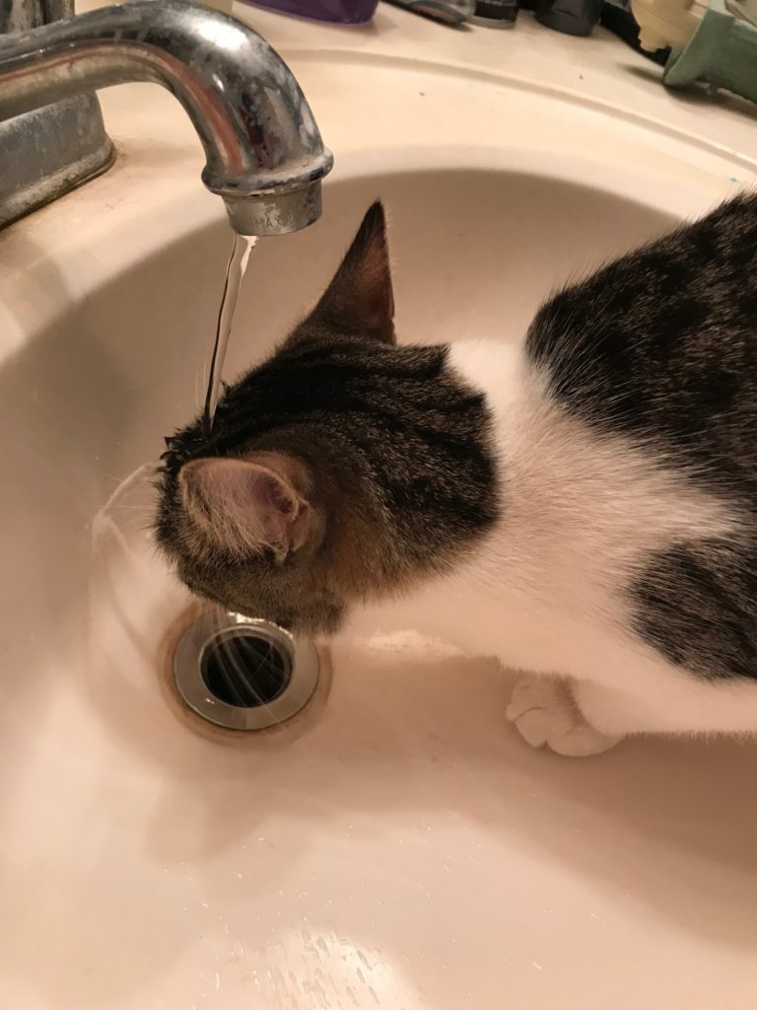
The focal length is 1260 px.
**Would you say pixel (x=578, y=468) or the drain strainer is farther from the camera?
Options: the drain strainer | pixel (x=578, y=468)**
the drain strainer

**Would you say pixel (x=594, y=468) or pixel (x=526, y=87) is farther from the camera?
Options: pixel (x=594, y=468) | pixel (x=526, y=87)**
pixel (x=526, y=87)

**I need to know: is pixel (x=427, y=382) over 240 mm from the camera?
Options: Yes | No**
Yes

